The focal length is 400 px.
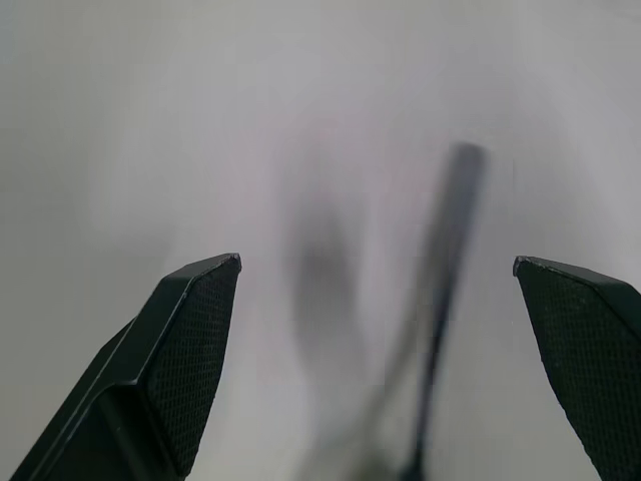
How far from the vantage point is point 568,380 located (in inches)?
3.09

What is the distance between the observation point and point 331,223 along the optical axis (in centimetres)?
16.1

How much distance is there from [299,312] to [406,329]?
0.129 ft

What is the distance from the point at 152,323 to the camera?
6.5 cm

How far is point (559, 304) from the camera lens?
82 mm

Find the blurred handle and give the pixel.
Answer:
[446,272]

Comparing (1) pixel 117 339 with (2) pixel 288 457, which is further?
(2) pixel 288 457

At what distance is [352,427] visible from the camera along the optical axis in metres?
0.13

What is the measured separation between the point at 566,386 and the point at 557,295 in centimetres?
1.8

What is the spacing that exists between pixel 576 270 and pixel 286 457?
0.10 m

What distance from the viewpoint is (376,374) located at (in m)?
0.14

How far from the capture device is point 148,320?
0.215 feet

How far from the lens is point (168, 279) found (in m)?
0.07

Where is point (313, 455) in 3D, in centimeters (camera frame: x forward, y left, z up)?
(12.5, 0.1, -6.9)

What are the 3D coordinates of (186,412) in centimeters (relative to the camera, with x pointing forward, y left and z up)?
(6.8, 2.3, -3.0)

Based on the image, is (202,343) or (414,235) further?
(414,235)

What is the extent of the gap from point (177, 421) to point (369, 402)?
8.3 centimetres
